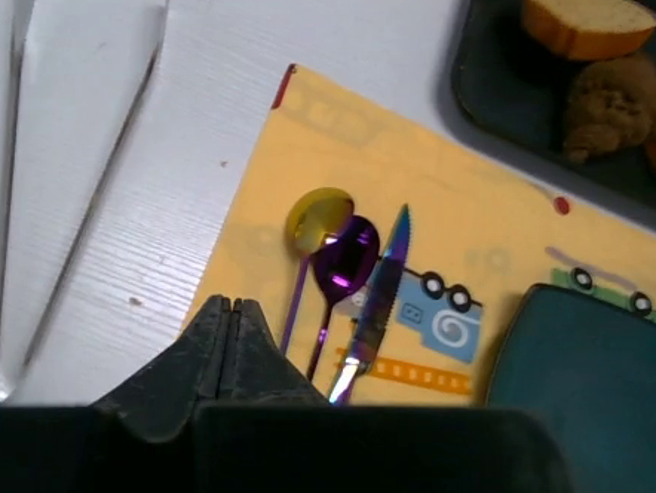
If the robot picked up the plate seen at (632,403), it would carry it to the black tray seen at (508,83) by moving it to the left in the frame.
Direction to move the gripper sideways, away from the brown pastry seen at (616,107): left.
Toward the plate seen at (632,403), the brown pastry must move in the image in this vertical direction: down.
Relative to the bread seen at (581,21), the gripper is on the left.
